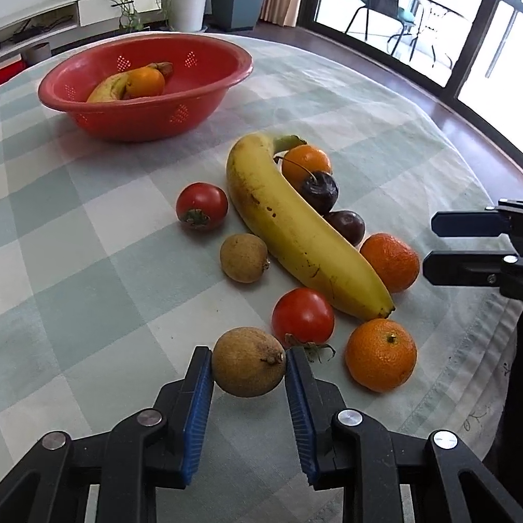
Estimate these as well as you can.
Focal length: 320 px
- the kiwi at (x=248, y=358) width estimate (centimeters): 3
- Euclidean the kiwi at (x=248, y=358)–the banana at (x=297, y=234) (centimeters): 9
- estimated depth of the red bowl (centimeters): 29
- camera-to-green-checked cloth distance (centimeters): 16
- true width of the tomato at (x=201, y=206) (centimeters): 3
